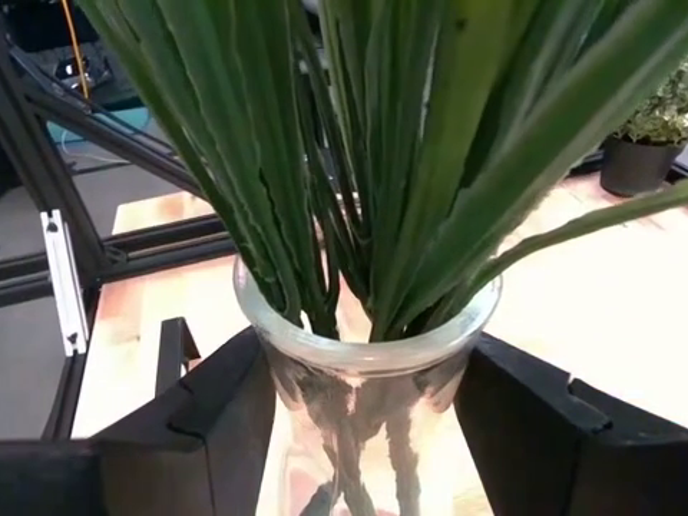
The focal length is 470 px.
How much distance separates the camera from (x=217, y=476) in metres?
0.063

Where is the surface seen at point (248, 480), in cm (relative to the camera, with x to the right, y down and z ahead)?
(-1.6, 3.8, 7.8)

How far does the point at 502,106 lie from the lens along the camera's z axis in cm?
5.9

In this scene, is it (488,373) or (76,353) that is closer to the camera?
(488,373)

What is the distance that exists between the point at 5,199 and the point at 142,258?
8.418ft

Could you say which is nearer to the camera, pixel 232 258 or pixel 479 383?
pixel 479 383

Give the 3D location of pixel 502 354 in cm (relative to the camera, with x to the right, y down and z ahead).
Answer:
(2.9, 1.8, 8.6)

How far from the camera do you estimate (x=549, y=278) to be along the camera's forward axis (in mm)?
494

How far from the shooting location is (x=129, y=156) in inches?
18.27

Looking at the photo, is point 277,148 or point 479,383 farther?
point 479,383

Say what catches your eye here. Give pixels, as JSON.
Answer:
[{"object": "clear glass vase", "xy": [367, 357]}]

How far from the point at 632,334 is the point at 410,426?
0.422 metres

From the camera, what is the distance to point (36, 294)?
526 millimetres

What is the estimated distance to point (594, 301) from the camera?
1.523 ft

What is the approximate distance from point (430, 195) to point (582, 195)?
2.044 feet

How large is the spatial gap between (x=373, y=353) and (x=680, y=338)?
458 mm

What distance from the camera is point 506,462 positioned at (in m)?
0.079

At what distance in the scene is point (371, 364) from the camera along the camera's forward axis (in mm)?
74
